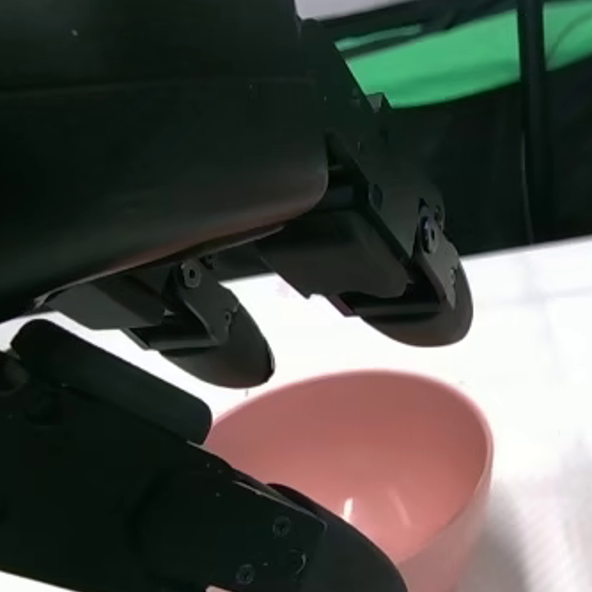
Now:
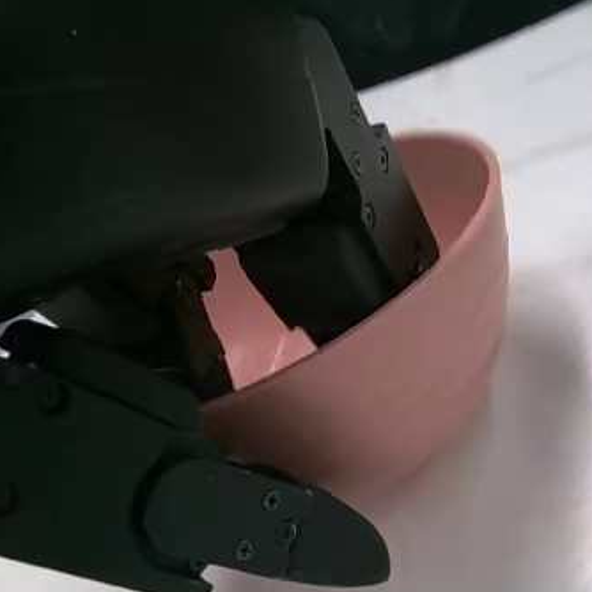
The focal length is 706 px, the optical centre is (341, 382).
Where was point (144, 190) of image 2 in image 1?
on the gripper
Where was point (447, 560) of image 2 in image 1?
out of view
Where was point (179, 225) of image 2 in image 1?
on the gripper
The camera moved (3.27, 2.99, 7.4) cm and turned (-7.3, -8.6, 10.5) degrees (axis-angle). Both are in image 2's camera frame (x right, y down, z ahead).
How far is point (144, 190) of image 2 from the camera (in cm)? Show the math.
In image 1: it moves with the camera, so can't triangulate
Depth: about 6.6 cm
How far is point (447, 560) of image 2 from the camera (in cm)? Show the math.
In image 1: out of view, so can't triangulate
Depth: about 15.2 cm
